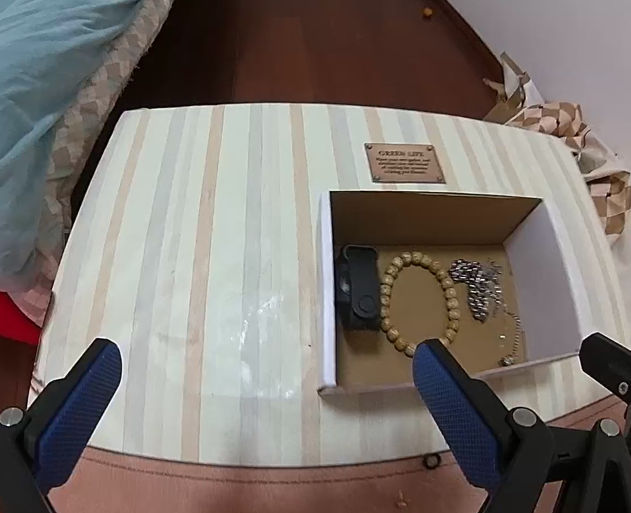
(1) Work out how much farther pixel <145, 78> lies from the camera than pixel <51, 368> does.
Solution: 0.829m
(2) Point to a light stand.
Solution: light stand not found
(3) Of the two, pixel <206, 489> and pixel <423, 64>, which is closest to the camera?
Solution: pixel <206, 489>
